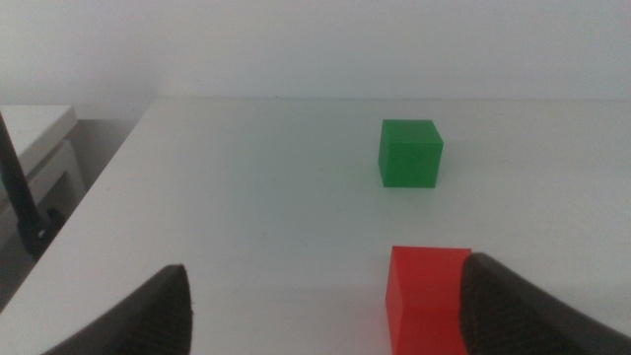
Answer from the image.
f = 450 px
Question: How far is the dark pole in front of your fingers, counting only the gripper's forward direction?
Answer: Around 309 mm to go.

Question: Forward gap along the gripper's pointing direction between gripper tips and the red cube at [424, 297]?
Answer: Approximately 107 mm.

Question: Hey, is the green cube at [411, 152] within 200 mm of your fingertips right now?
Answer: No.

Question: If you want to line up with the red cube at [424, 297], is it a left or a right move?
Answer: I'm going with right.

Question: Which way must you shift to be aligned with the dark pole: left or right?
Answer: Looks like left.

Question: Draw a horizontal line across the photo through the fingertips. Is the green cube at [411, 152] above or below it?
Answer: In the photo, the green cube at [411, 152] is above the fingertips.

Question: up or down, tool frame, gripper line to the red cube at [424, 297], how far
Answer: About 78 mm down.

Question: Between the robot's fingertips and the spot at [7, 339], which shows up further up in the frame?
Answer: The robot's fingertips are further up in the frame.

